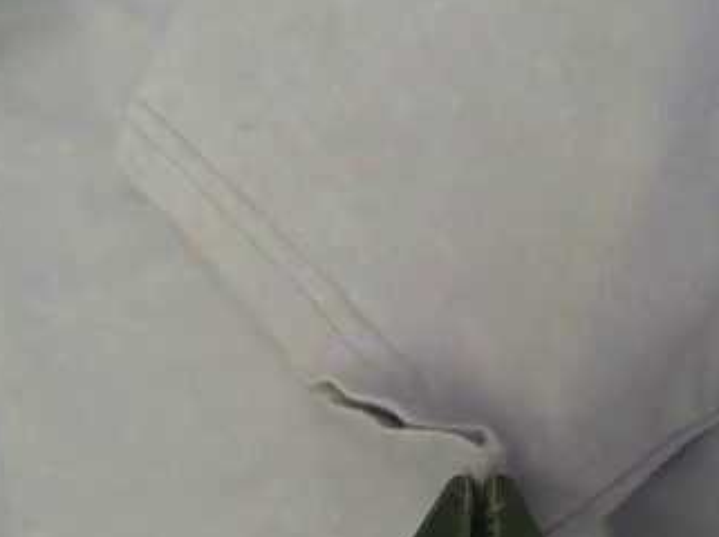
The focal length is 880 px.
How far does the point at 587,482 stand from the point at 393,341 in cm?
6.0

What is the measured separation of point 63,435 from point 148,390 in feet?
0.143

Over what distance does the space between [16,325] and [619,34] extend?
21.7 cm

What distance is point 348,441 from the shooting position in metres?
0.210

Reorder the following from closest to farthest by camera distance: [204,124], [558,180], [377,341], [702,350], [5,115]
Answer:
[702,350] < [558,180] < [377,341] < [204,124] < [5,115]

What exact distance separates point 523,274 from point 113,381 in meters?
0.140

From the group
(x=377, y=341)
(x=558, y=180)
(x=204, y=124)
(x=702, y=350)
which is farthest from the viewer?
(x=204, y=124)

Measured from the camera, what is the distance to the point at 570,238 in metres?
0.180

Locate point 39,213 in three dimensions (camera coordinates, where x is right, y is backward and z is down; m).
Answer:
(-0.100, -0.300, -0.016)

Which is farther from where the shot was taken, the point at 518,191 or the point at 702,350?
the point at 518,191

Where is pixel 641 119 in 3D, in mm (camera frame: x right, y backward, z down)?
(56, -173, -30)

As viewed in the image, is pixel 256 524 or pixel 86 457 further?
pixel 86 457

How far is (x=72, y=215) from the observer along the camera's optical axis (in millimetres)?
290

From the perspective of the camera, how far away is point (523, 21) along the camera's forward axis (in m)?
0.196

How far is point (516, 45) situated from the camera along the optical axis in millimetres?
196

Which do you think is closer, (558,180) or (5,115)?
(558,180)

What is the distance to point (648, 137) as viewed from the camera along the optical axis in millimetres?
172

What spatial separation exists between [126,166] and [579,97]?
146 mm

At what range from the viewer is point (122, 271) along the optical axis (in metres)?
0.273

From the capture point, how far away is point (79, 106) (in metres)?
0.293

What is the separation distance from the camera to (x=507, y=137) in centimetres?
19.5

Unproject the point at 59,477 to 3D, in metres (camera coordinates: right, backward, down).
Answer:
(-0.092, -0.282, 0.066)

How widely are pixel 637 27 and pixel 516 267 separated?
2.13 inches
